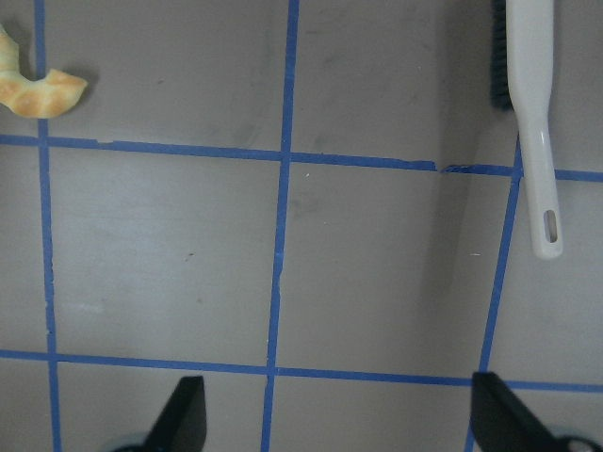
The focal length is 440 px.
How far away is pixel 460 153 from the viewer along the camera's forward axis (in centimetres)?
44.2

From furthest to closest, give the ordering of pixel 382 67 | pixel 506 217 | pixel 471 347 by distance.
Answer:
1. pixel 471 347
2. pixel 506 217
3. pixel 382 67

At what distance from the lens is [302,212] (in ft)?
1.489

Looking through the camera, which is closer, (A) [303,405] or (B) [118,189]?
(B) [118,189]

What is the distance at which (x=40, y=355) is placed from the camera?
48.8 centimetres

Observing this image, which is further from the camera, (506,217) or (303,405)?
(303,405)

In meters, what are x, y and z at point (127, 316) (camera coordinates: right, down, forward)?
(-0.191, 0.097, 0.478)

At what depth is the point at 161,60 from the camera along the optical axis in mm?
423

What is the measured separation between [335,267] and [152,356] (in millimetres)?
228

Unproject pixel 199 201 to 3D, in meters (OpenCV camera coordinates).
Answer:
(-0.107, -0.027, 0.452)

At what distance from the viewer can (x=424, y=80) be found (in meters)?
0.427

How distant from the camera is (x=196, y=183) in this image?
44.8 centimetres

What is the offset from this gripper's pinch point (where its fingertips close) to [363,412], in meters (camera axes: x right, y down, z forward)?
(0.057, 0.155, 0.343)

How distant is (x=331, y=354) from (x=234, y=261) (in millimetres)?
150

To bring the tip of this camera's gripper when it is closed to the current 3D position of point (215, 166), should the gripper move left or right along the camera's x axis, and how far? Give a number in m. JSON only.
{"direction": "left", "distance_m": 0.101}

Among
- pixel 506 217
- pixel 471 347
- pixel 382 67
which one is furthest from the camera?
pixel 471 347

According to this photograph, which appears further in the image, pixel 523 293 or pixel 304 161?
pixel 523 293

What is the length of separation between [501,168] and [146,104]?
36.2 cm

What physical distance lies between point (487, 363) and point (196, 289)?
0.333 m

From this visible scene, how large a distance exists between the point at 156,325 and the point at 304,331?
0.533 ft

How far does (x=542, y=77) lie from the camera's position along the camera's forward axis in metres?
0.382

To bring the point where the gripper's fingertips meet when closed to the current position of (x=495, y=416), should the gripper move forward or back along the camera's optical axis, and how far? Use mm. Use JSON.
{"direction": "back", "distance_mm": 33}

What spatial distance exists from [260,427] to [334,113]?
0.361 metres

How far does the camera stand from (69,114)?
0.434 meters

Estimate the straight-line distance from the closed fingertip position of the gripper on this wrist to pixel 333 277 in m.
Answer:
0.309

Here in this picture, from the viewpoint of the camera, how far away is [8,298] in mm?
473

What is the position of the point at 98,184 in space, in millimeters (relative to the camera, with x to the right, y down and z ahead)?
(-209, -45, 448)
